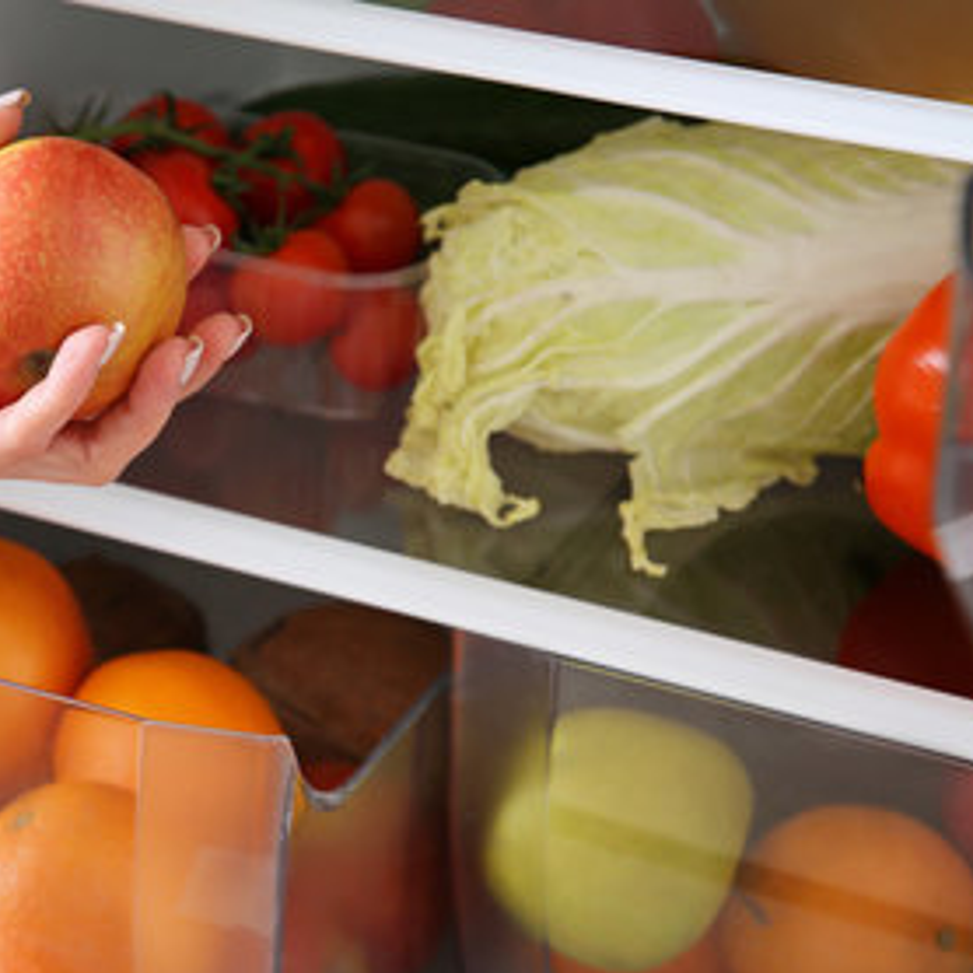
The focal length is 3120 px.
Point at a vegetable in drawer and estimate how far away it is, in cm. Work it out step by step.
Pixel: (666, 316)
Opposite edges: (407, 421), (953, 218)
Apparent size = sqrt((953 - 407)^2 + (421 - 218)^2) = 583 px
Real size: about 17.3 cm
Depth = focal length * real size / apparent size = 3120 * 17.3 / 583 = 92.6 cm
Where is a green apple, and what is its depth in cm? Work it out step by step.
Pixel: (617, 834)
Opposite edges: (523, 925), (719, 740)
Apparent size = sqrt((719 - 523)^2 + (925 - 740)^2) = 270 px
Real size: about 8.2 cm
Depth = focal length * real size / apparent size = 3120 * 8.2 / 270 = 94.8 cm
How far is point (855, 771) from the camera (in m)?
0.903
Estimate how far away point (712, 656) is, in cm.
87.7
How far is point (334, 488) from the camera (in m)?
0.962
